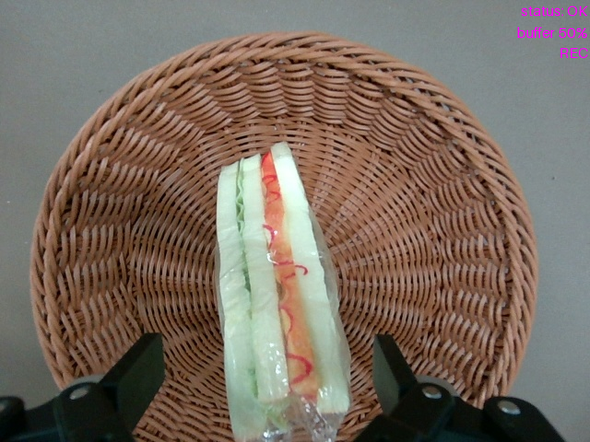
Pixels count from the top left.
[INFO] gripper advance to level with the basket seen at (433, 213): 8.9 centimetres
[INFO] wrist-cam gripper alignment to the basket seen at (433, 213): 10.6 centimetres to the right; 4.7 centimetres up
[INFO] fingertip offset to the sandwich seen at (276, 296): 0.3 centimetres to the right; 2.4 centimetres up; 0.8 centimetres back
